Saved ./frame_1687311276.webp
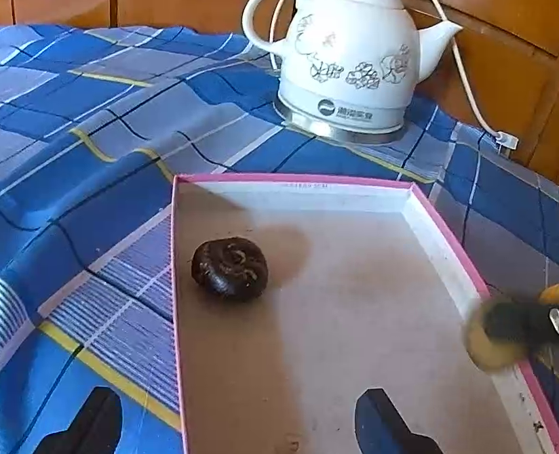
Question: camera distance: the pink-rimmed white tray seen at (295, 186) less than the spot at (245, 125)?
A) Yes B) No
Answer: A

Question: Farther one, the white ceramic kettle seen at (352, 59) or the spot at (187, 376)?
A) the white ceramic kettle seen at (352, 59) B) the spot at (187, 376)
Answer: A

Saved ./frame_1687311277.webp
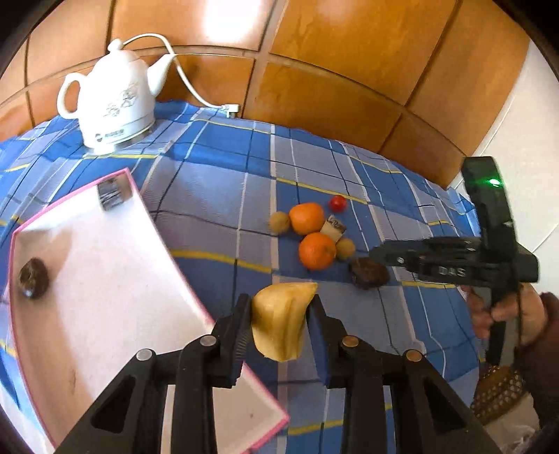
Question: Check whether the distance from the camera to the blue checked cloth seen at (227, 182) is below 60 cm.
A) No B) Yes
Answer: B

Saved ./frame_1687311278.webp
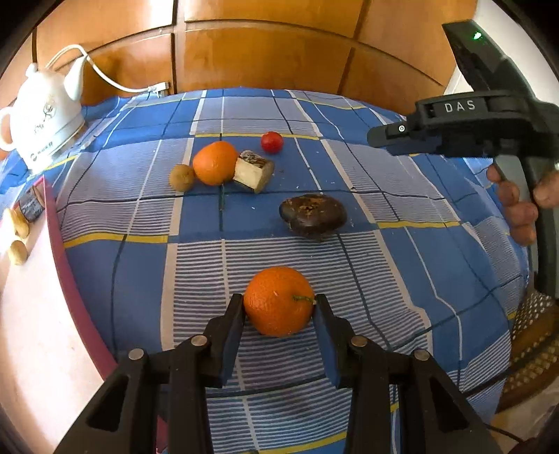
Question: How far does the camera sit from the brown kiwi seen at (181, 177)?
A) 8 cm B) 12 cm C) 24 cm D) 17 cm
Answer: D

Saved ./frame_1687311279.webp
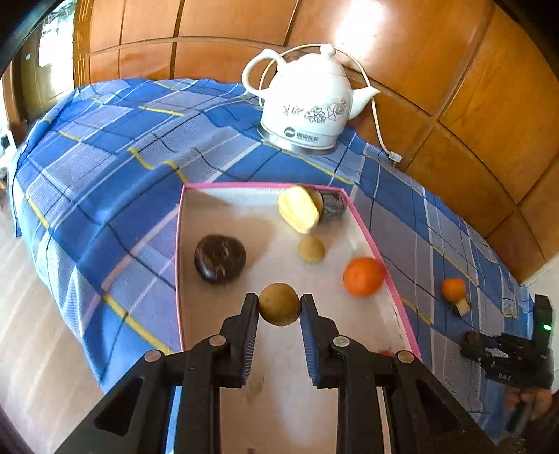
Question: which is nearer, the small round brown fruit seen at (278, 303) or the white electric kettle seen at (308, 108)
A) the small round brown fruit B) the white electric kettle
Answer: A

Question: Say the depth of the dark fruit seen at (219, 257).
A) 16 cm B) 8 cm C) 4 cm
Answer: A

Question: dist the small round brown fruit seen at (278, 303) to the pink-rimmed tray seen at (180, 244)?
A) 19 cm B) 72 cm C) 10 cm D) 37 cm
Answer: C

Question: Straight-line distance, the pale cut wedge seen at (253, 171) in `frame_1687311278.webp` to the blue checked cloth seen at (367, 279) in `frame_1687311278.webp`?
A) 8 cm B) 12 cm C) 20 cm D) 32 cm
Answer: B

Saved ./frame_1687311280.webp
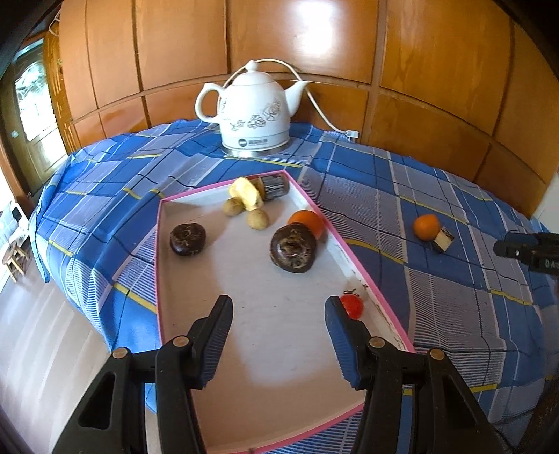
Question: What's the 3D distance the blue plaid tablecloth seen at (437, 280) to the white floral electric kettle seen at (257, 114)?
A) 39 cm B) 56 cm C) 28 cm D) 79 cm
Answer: A

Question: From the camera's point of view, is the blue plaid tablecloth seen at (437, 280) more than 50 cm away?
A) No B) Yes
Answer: A

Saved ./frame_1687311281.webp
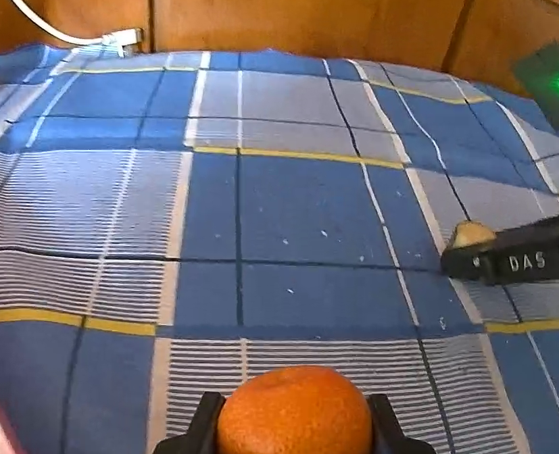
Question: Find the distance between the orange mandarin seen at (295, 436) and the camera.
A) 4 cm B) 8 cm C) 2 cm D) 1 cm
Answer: B

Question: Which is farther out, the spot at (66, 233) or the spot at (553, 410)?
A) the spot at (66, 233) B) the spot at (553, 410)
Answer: A

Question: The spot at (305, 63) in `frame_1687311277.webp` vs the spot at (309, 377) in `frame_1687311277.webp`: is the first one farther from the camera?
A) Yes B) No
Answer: A

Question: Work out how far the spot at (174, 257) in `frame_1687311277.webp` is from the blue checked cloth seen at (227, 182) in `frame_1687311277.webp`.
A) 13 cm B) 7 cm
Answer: A

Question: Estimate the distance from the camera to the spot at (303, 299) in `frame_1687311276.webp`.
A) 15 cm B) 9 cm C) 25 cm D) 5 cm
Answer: C

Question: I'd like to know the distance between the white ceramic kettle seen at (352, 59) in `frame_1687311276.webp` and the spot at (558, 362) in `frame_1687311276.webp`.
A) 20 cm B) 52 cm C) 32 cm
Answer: C

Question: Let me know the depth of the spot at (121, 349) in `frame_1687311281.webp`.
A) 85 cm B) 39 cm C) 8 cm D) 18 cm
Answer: D

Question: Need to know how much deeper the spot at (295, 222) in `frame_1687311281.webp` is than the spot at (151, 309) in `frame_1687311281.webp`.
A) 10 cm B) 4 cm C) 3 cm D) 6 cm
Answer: D

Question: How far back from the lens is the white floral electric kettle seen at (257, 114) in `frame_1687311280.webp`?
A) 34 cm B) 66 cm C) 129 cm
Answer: A

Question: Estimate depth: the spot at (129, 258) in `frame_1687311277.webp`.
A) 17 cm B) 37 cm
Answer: A

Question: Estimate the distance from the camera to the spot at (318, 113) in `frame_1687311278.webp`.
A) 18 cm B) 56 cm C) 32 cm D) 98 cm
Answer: C

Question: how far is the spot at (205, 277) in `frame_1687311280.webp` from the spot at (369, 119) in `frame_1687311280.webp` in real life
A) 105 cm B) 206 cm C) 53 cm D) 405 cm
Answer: C

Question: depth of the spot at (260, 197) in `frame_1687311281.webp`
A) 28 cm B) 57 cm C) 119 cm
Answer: A

